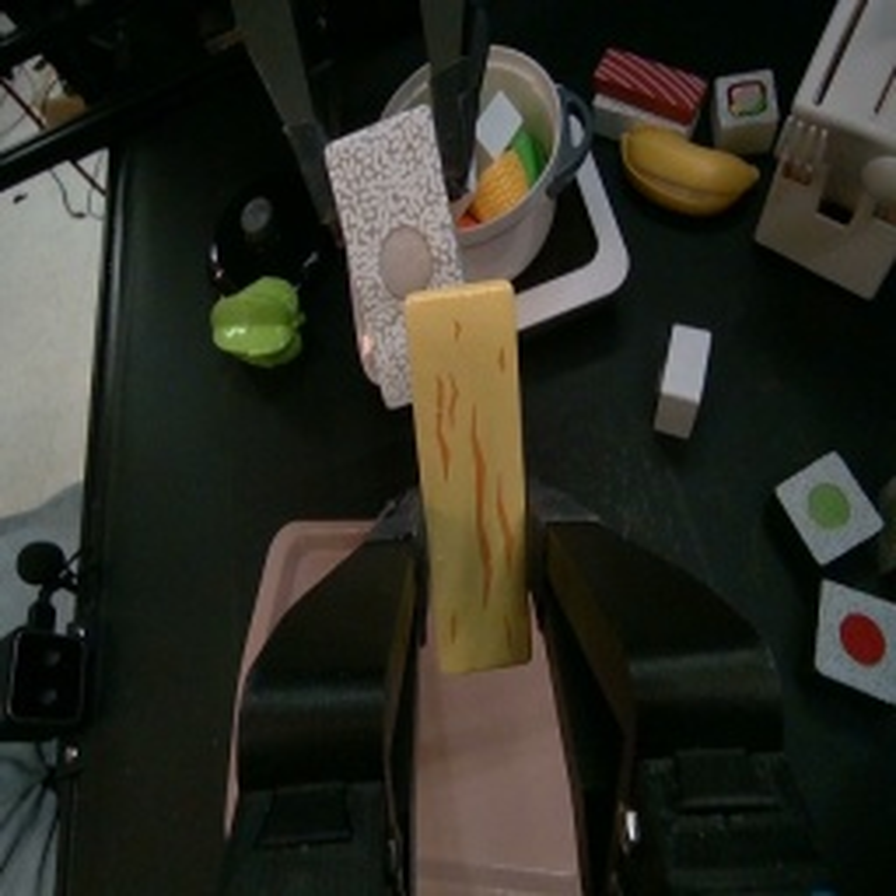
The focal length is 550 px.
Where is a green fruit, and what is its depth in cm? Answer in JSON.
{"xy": [253, 327], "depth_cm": 35.2}
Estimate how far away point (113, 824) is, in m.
0.30
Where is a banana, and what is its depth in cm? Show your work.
Location: (698, 166)
Edge pixels: (621, 150), (741, 198)
Span in pixels = √((741 − 621)² + (198 − 150)²) = 129 px
Real span ≈ 7.3 cm
Distance from the camera = focal length × real span / span in pixels = 550 × 7.3 / 129 = 31.1 cm
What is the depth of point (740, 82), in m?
0.33
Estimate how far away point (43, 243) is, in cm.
151.7
